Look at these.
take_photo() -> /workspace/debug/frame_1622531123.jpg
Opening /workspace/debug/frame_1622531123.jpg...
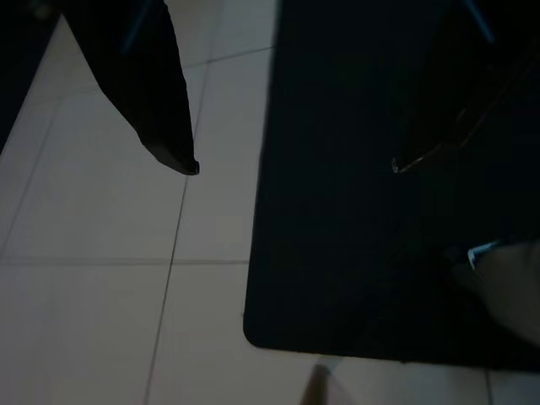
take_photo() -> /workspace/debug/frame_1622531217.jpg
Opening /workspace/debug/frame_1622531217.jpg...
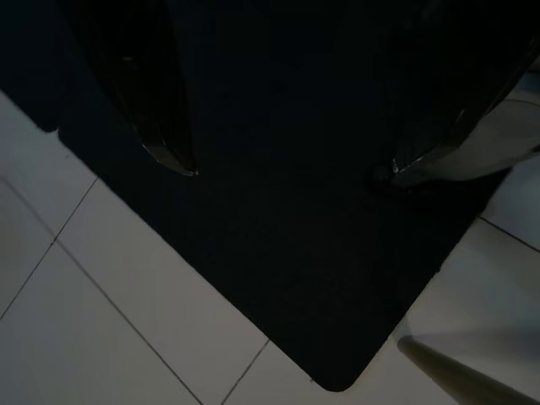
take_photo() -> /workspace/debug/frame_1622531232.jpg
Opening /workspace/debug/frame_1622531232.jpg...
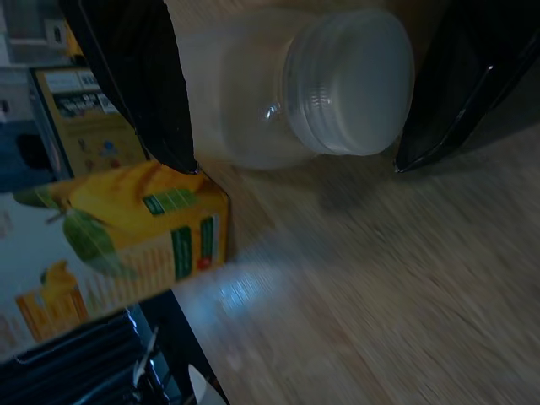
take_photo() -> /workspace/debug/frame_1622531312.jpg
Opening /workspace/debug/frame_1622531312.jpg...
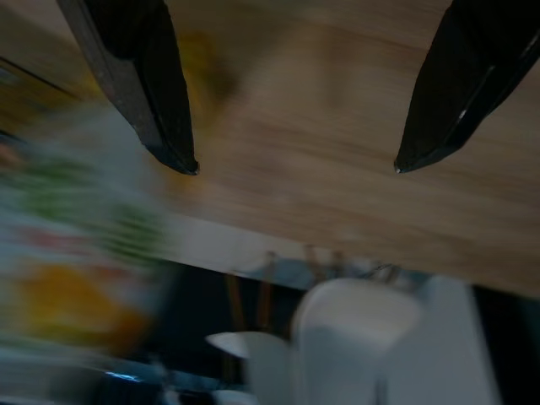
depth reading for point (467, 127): 3.2 in
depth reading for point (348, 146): 11.3 in
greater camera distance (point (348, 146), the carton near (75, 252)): point (348, 146)
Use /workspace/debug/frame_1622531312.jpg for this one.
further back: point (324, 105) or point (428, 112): point (324, 105)
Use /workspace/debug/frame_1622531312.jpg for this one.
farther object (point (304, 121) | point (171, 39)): point (304, 121)
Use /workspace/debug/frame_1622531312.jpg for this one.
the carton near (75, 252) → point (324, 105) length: 7.7 in
